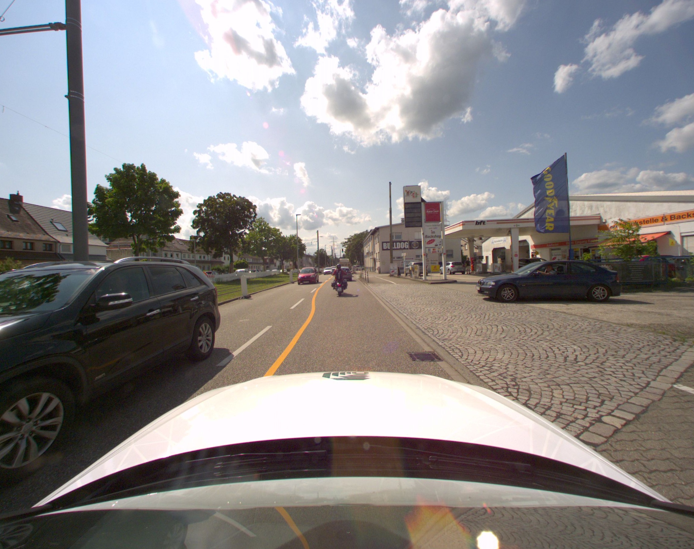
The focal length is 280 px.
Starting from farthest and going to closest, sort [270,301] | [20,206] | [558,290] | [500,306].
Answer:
[20,206] → [270,301] → [558,290] → [500,306]

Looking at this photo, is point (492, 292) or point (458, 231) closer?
point (492, 292)

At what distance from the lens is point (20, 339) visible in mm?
2252

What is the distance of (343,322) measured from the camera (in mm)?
7832

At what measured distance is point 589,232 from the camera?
85.9 ft

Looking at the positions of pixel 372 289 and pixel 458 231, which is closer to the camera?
pixel 372 289

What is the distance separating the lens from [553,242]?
30.6 meters

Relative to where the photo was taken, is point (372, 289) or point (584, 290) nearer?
point (584, 290)

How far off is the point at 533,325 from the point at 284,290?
50.0ft

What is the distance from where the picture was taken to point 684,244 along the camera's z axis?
19.2m

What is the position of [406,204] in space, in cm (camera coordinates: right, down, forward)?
(456, -534, 2190)

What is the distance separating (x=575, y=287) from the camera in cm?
947

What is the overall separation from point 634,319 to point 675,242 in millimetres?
20743

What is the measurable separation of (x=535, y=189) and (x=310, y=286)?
49.8 feet

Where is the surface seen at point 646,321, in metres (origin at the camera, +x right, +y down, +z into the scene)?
(6.44, 1.00, 6.26)

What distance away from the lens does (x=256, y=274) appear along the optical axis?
47187 millimetres

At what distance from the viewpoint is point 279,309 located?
10256 millimetres

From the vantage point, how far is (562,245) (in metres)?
29.4

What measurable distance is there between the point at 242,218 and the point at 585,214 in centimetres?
3827

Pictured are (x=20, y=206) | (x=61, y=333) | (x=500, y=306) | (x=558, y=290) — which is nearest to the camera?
(x=61, y=333)

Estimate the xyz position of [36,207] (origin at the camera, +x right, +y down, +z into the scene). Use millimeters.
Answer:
(-38332, -8179, 33809)

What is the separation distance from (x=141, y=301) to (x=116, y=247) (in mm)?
53188

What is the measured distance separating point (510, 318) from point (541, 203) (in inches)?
364
